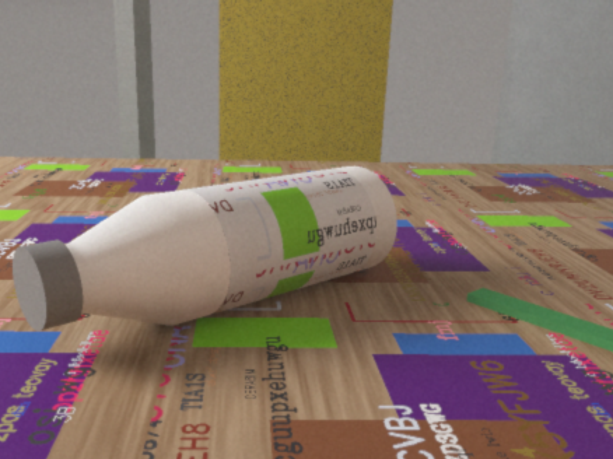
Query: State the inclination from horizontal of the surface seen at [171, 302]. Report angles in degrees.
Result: 68
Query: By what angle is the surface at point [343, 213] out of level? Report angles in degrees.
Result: 62
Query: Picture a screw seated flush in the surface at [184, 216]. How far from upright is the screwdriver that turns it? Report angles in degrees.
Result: 36
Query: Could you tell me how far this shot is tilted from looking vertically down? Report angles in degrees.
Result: 75
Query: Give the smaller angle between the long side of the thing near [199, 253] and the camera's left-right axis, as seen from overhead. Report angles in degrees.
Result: 44
